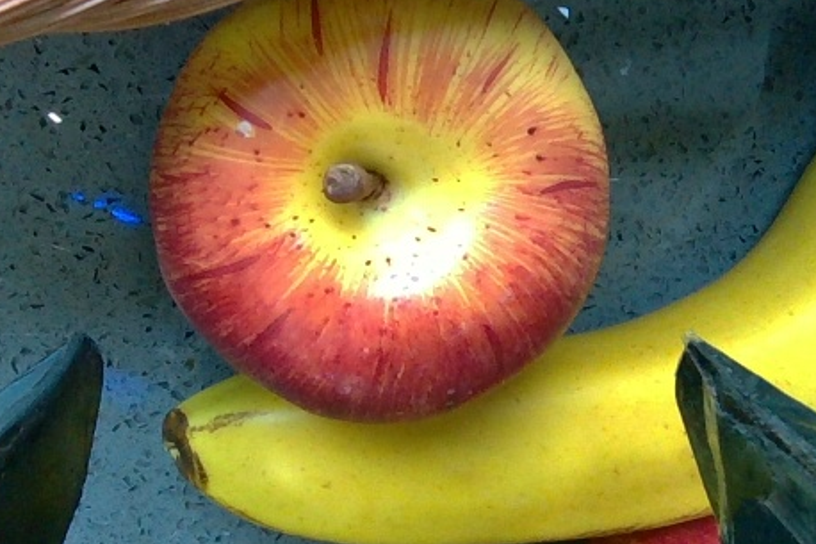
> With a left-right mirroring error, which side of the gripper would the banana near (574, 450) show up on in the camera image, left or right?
left
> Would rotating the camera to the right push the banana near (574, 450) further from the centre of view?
no
